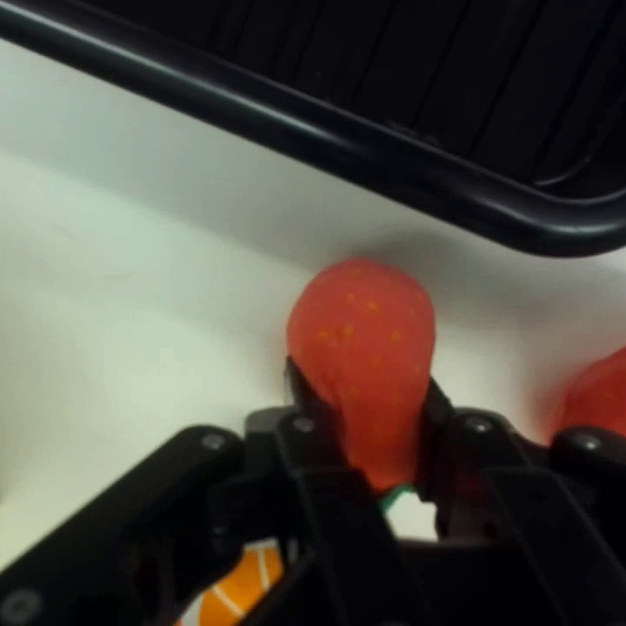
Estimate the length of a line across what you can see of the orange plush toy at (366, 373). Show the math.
Actual size ≈ 3.1 cm
Endpoints: (296, 363), (427, 382)
Size in the image = √((427 - 296)² + (382 - 363)²) = 132 px
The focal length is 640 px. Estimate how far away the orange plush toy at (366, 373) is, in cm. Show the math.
Distance = focal length · actual size / size in the image = 640 · 3.1 / 132 = 15.0 cm
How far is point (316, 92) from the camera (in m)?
0.174
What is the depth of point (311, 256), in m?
0.184
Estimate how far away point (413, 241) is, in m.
0.181
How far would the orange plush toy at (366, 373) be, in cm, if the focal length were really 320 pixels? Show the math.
Distance = focal length · actual size / size in the image = 320 · 3.1 / 132 = 7.5 cm
